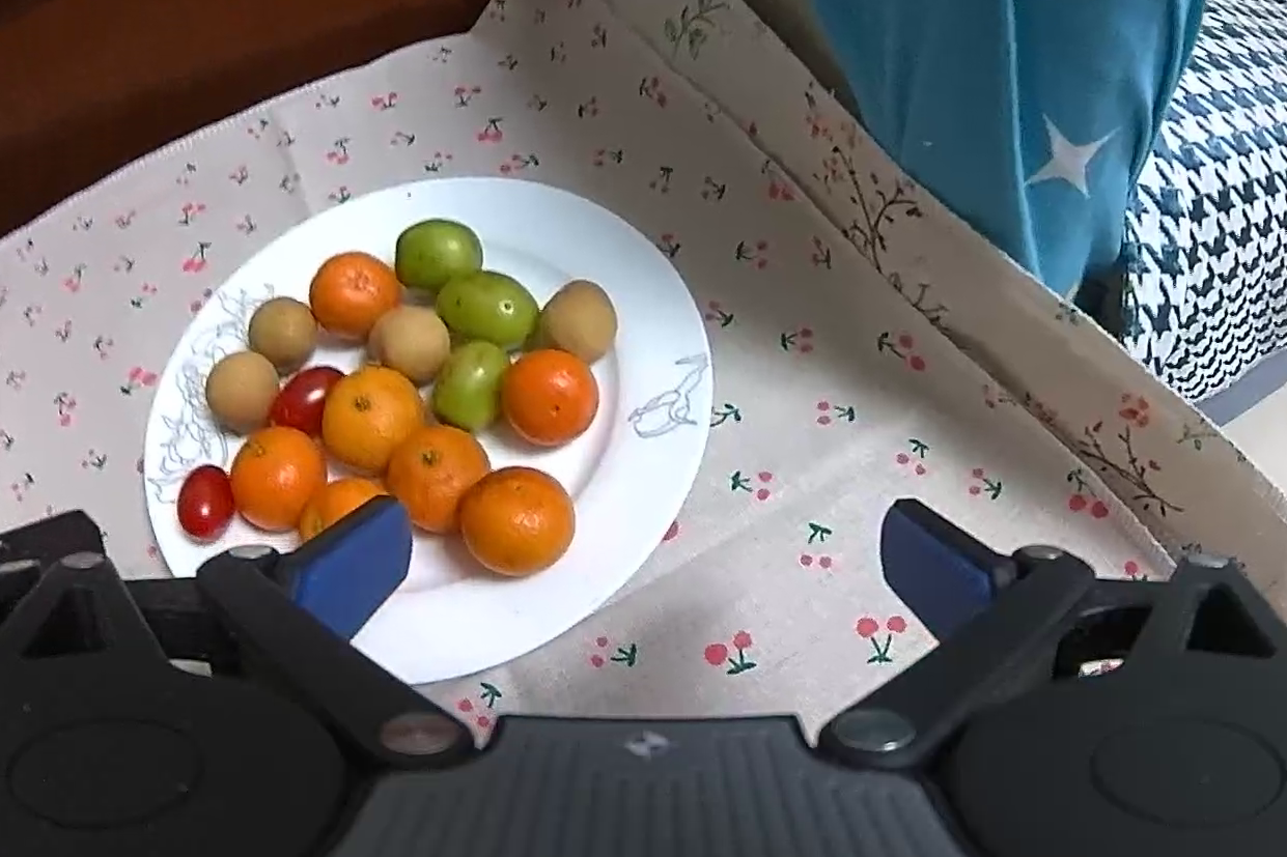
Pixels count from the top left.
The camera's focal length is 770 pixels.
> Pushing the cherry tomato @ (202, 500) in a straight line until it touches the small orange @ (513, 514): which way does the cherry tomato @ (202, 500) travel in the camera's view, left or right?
Right
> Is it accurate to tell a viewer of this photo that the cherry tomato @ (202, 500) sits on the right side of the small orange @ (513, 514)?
No
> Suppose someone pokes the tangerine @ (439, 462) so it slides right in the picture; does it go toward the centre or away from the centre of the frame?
Toward the centre
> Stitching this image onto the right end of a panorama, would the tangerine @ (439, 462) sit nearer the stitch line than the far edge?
Yes
